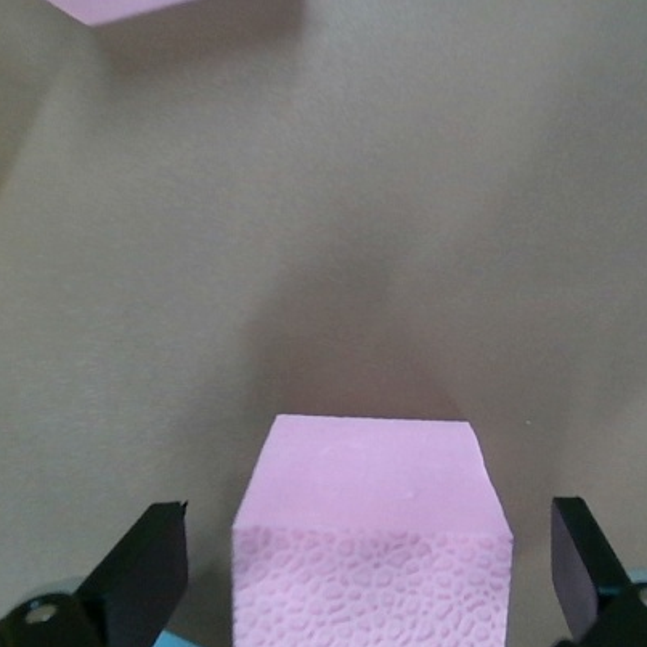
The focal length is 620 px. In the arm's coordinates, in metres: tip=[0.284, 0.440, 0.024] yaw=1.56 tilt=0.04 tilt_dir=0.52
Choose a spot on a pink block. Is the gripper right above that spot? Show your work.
Pink block: pixel (371, 538)
Where the gripper would land: (369, 509)
Error right in the image: about 0.002 m
Error up in the image: about 0.013 m (measured parallel to the ground, though from here the point appears below the landing spot)
Image right, in the arm's axes = (cos(yaw), sin(yaw)) = (cos(1.56), sin(1.56)) = (0.011, 1.000)
Image up, in the arm's axes = (-sin(yaw), cos(yaw)) = (-1.000, 0.011)
Move = error right * image right + error up * image up = 0.002 * (0.011, 1.000) + 0.013 * (-1.000, 0.011) = (-0.013, 0.002) m
Goal = tip + move = (0.284, 0.440) + (-0.013, 0.002) = (0.271, 0.442) m
Distance to move = sqrt((-0.013)^2 + 0.002^2) = 0.013 m
Lined up (within 0.02 m)? 0.013 < 0.02, so yes
